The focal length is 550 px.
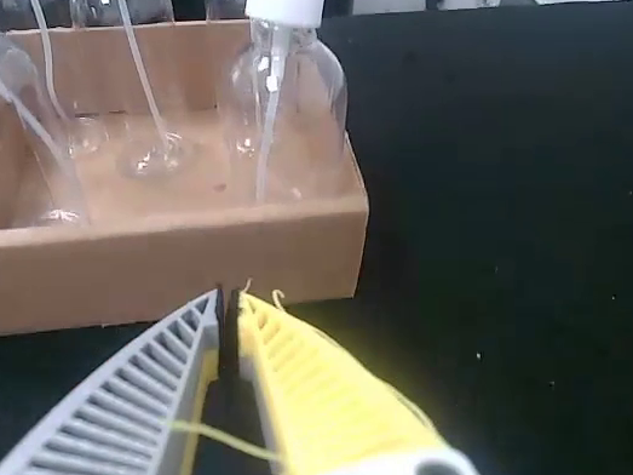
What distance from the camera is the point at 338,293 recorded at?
22.9 cm

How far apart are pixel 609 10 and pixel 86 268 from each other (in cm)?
45.3

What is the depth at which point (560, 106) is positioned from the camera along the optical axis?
0.354 metres

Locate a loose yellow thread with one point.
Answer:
(219, 435)

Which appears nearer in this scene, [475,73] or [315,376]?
[315,376]

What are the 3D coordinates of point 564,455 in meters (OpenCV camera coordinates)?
(0.084, 0.074, 0.195)

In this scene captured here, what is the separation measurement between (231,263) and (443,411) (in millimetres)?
94

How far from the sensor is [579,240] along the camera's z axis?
0.880ft

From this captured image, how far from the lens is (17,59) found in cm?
17.8

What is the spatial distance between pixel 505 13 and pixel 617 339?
311 mm

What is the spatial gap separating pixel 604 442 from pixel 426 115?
208 mm

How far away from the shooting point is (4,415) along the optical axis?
0.638 ft

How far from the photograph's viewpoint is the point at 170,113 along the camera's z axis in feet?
0.922

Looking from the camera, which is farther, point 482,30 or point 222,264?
point 482,30

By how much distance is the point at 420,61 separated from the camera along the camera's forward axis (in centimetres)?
39.3

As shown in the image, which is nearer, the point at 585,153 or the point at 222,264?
the point at 222,264

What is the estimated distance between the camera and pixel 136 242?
0.619ft

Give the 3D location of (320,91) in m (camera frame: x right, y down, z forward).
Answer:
(0.001, -0.048, 0.180)
